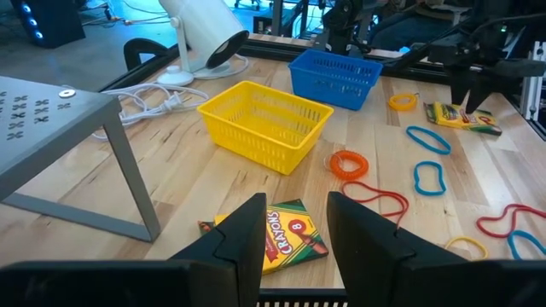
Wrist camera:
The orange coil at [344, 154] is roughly 51 millimetres across.
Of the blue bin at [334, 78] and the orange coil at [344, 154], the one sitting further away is the blue bin.
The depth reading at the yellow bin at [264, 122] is 438 millimetres.
